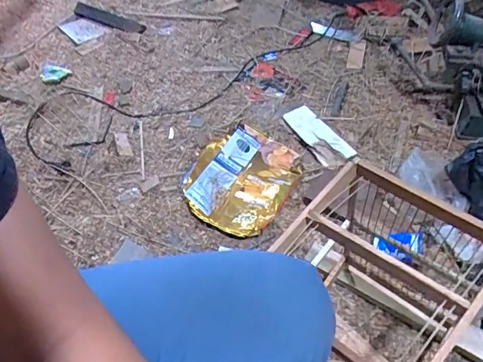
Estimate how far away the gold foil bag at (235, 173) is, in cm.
99.6
